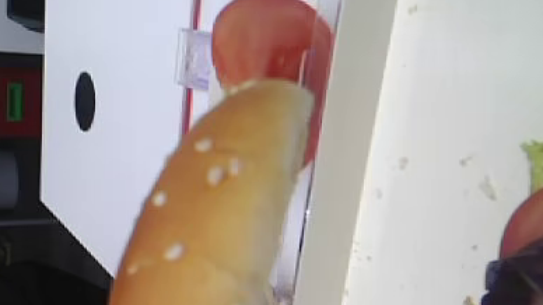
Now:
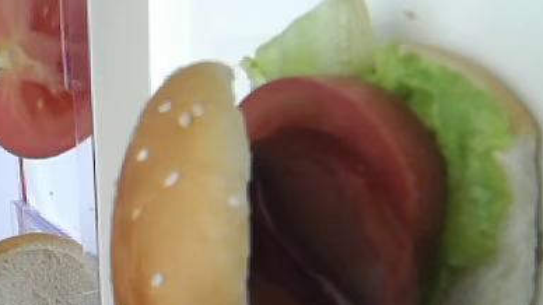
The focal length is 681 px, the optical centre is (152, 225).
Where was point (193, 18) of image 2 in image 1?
[441, 88]
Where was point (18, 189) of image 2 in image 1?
hidden
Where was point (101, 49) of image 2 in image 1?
[335, 102]
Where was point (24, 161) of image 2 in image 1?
hidden
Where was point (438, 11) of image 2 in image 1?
out of view
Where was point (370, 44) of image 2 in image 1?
out of view
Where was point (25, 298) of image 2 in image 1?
out of view
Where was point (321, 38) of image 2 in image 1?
out of view
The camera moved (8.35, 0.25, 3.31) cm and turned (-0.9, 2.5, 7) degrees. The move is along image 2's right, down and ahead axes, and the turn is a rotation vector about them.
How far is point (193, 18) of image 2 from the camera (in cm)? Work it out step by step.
Match in image 1: (441, 88)
Lens distortion: small
Without the rotation = (441, 88) rotated by (0.9, -2.5, -7) degrees = (389, 47)
Disparity in x = 389 - 193 = 196 px
Pixels from centre = 389 - 152 = 237 px
Depth = (focal length * move right - pixels from centre * move ahead) / disparity = (681 * 8.35 - 237 * 3.31) / 196 = (5686.35 - 784.47) / 196 = 4901.88 / 196 = 25.0 cm
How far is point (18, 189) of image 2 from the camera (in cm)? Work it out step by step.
Match in image 1: hidden, so can't triangulate
Depth by eye ~ 49.2 cm
